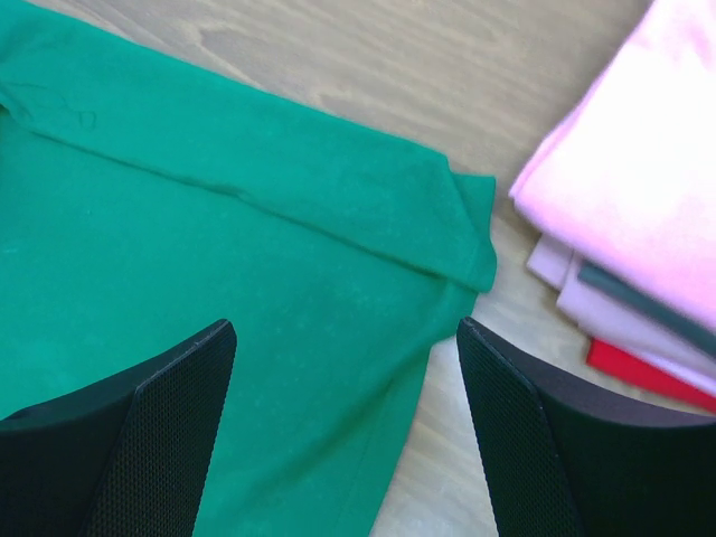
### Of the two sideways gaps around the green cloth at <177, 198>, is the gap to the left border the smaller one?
Yes.

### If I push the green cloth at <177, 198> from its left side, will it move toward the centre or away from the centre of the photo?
Toward the centre.

